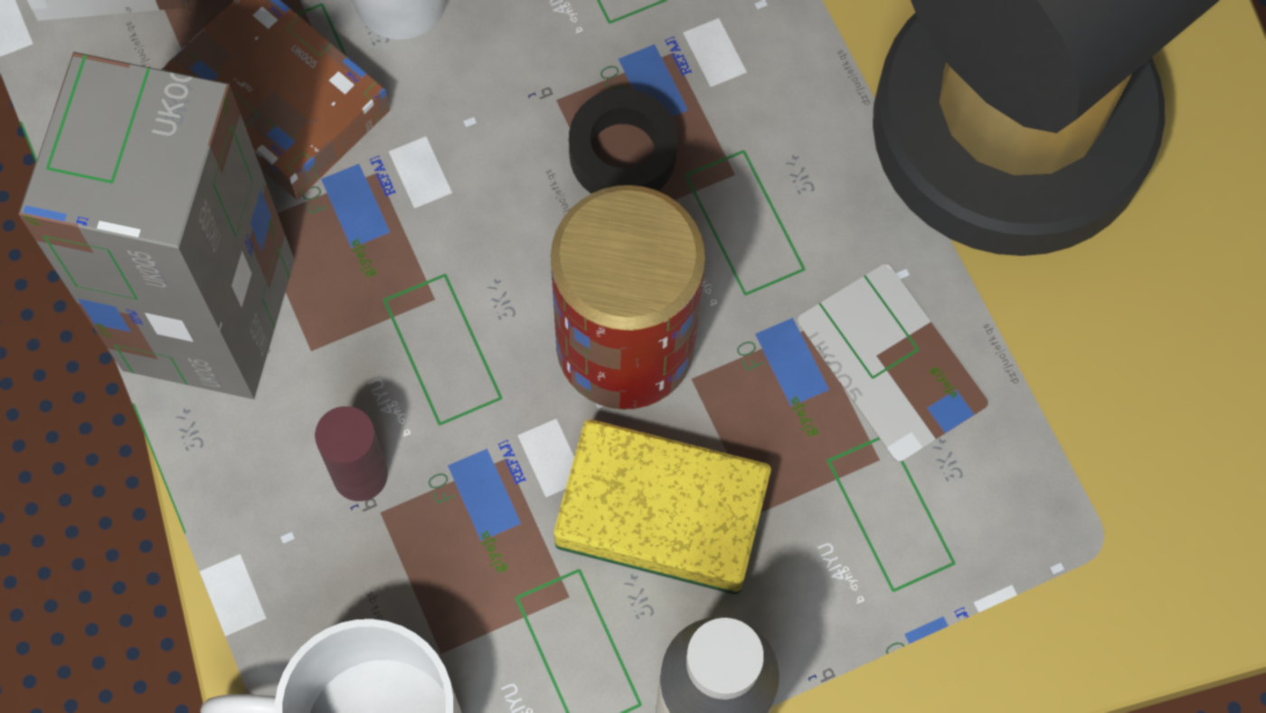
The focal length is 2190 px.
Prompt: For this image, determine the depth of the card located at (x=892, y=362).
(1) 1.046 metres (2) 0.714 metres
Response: 1

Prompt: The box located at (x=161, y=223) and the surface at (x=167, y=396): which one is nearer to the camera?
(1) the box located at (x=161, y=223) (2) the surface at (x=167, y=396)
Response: 1

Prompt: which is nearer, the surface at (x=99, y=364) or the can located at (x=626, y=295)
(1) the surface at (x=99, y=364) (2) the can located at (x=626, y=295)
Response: 2

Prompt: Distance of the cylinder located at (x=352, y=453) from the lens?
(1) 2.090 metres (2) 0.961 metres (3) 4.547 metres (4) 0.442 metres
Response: 2

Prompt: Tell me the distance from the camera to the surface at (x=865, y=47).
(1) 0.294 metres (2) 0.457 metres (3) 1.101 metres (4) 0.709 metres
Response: 3

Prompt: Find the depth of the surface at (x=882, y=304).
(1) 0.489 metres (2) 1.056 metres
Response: 2

